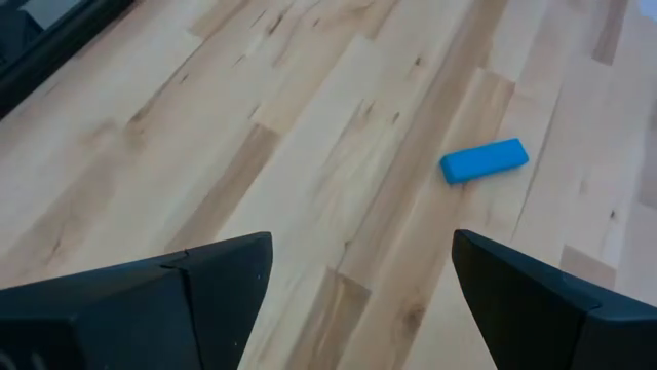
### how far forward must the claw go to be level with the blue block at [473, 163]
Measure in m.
0.188 meters

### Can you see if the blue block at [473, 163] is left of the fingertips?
no

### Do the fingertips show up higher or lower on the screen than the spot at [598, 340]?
higher

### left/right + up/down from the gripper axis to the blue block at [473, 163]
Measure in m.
0.115 meters right; 0.024 meters down

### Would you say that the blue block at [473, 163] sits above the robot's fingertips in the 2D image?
yes

